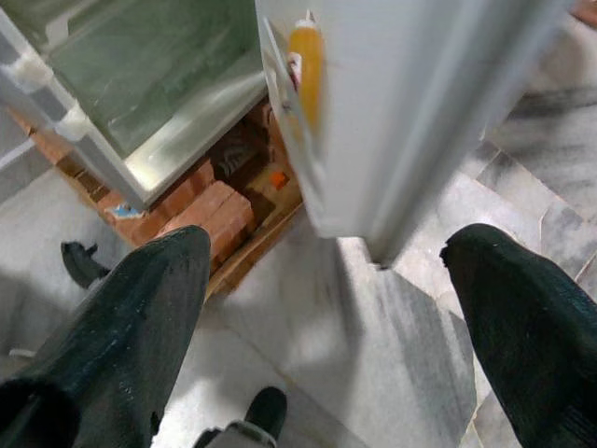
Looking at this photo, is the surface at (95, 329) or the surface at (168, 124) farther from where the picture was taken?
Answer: the surface at (168, 124)
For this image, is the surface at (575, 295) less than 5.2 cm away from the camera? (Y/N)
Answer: N
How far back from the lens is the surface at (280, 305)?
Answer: approx. 75.7 cm
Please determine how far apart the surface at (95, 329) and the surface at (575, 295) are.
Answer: approx. 8.1 cm
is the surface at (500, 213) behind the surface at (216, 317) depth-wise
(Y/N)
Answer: Y
